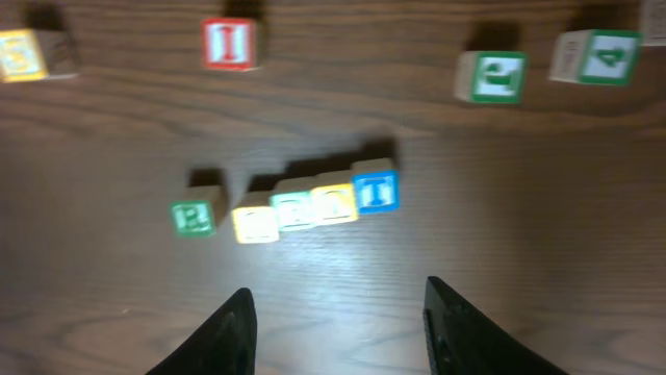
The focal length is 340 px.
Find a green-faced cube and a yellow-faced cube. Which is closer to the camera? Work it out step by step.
Green-faced cube: pixel (595, 57), depth ≈ 19.9 cm
Yellow-faced cube: pixel (334, 201), depth ≈ 24.2 cm
Compare the depths: 19.9 < 24.2
Closer: green-faced cube
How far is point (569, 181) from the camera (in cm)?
25.9
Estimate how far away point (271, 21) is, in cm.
23.0
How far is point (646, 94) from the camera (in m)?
0.233
